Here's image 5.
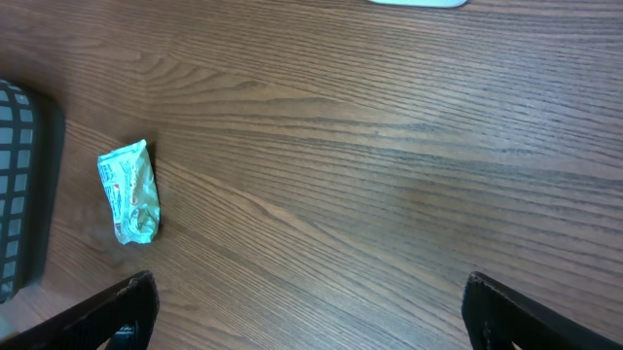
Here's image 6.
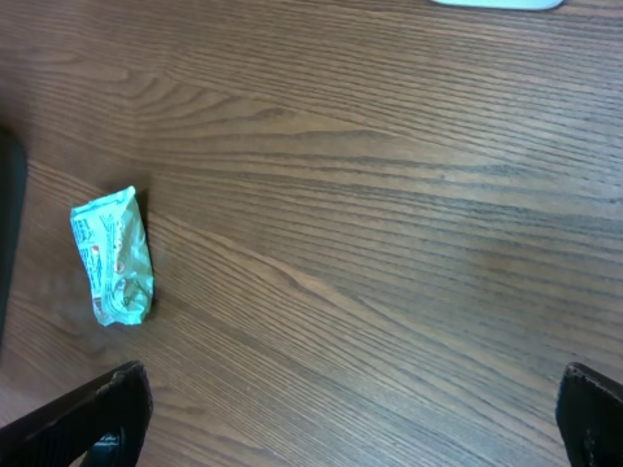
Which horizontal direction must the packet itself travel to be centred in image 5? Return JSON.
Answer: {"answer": "right"}
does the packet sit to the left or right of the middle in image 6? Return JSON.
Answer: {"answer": "left"}
